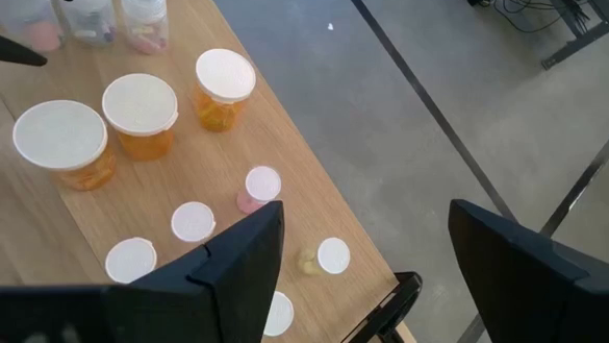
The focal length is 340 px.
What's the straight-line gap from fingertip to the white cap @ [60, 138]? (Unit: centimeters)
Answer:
Around 20.6cm.
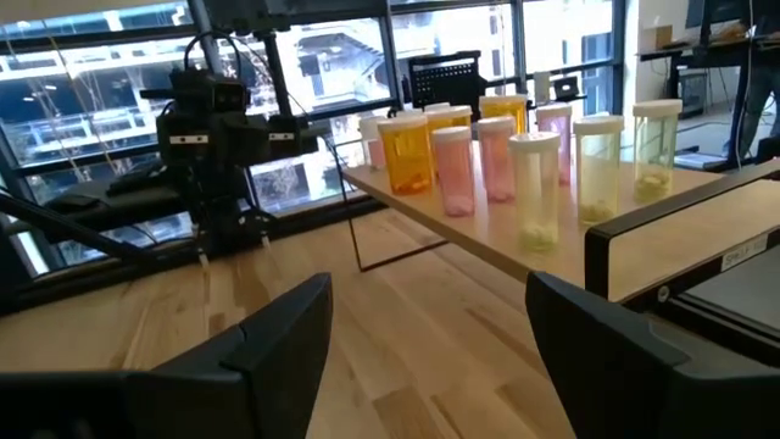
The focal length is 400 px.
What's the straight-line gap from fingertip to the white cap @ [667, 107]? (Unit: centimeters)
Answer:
Around 21.8cm.
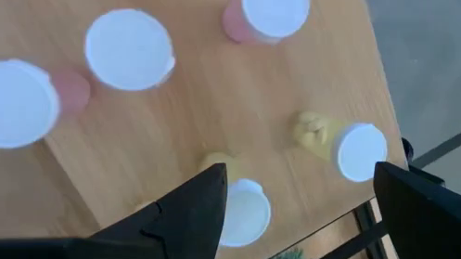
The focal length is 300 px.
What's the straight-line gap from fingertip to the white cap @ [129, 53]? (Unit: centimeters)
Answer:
Around 7.3cm.
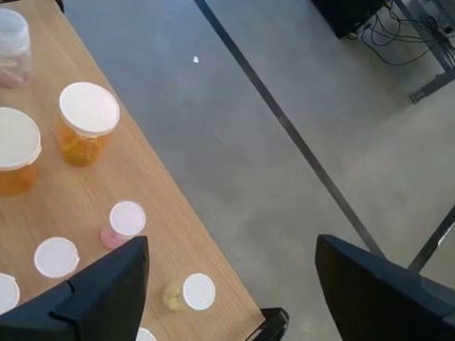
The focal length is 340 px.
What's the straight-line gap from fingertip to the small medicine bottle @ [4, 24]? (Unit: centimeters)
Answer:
Around 28.0cm.
